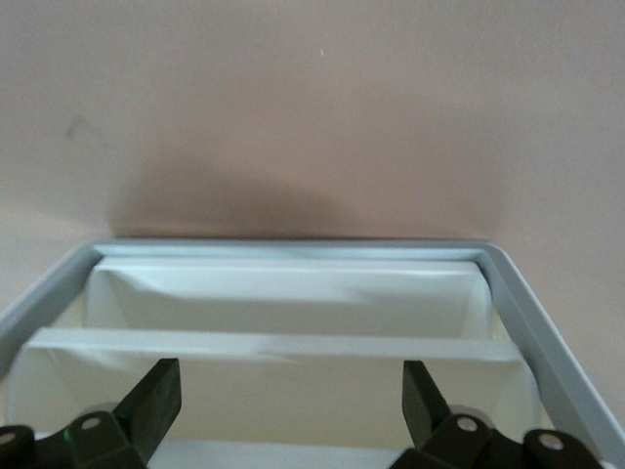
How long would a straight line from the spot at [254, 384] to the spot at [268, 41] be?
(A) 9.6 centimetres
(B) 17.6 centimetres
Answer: B
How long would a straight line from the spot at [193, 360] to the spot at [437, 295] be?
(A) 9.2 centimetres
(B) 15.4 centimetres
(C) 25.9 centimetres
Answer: B
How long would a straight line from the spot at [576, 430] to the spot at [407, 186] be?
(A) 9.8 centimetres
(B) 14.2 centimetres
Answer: B
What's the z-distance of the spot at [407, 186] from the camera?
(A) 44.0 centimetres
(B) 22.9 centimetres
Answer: B
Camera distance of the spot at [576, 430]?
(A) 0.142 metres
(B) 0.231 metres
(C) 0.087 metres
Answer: A
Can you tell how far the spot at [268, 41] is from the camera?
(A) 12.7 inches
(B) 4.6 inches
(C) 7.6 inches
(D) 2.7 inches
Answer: C
